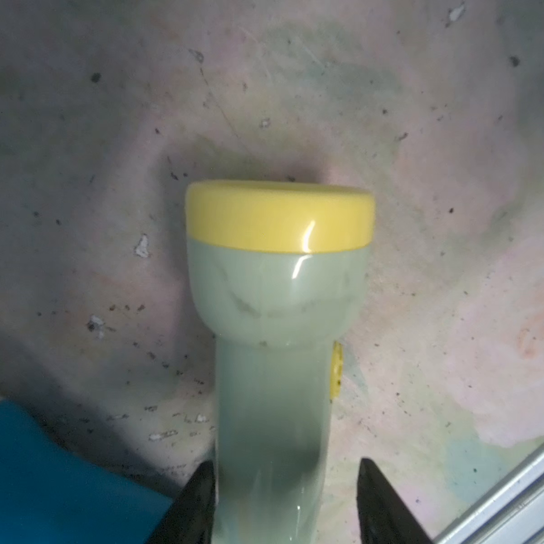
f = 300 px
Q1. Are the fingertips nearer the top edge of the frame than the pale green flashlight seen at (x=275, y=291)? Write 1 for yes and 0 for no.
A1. 0

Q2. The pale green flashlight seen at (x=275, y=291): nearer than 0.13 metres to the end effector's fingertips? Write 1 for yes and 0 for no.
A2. 1

